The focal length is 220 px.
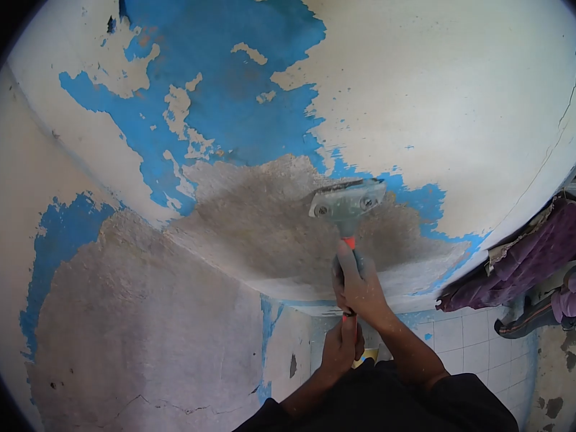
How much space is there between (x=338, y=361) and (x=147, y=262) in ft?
1.454

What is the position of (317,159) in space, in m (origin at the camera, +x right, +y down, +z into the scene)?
(0.032, -0.065, 0.245)

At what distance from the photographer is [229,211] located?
366 millimetres

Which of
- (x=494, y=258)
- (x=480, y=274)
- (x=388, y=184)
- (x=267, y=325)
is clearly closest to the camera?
(x=388, y=184)

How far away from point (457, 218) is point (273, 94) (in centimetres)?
36.2

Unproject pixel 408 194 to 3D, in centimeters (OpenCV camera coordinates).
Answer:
(17.2, -3.2, 28.2)

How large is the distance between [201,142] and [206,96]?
0.064 metres

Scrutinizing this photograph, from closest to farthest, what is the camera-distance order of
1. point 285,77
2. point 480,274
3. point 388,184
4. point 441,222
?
point 285,77 < point 388,184 < point 441,222 < point 480,274

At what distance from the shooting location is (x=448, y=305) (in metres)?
0.723

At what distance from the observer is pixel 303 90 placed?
0.565ft

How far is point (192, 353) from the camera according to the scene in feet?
1.579

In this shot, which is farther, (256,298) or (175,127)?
(256,298)

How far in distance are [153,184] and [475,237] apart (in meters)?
0.648

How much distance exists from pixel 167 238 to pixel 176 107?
0.387 meters

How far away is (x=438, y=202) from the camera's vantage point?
286mm

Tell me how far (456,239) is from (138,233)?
0.696 m

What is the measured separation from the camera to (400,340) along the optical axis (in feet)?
0.901

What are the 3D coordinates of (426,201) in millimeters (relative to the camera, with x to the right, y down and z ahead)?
(209, -24, 288)

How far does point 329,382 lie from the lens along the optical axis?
30.7 centimetres

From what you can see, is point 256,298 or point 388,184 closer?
point 388,184

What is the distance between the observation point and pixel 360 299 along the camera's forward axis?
273mm

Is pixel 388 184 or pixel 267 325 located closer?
pixel 388 184

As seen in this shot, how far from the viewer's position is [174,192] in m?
0.327
